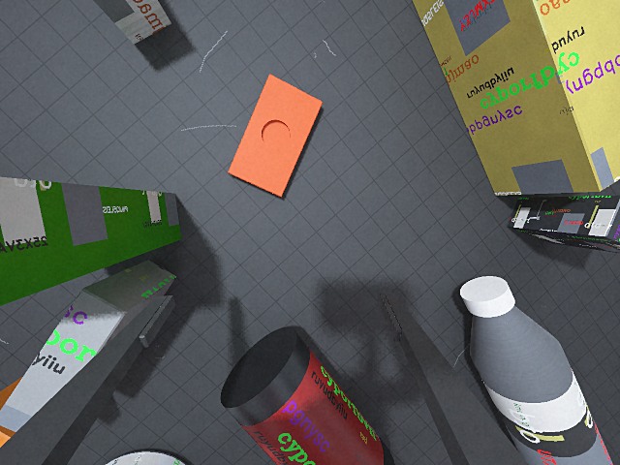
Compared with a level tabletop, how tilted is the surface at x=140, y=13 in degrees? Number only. 90
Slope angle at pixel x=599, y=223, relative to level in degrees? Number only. 90
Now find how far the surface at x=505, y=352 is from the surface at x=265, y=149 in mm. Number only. 213
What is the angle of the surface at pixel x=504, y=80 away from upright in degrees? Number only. 0
